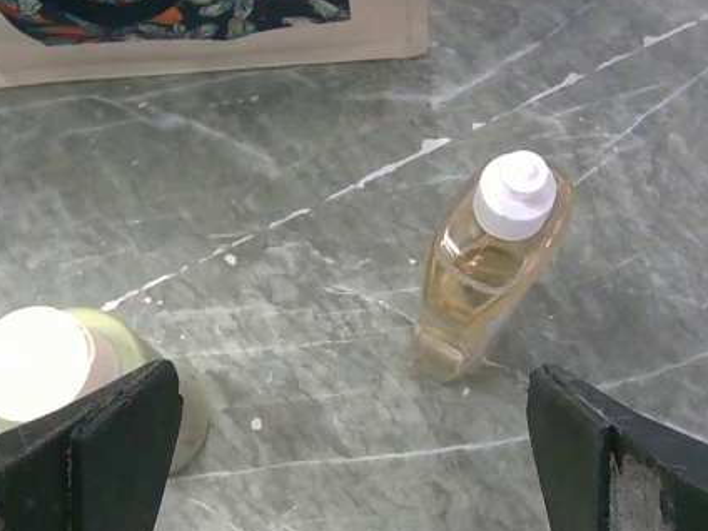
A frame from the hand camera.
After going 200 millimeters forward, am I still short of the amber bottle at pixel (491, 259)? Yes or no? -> no
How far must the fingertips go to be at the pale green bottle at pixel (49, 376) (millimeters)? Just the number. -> 167
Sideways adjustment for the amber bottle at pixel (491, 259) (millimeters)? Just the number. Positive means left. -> -50
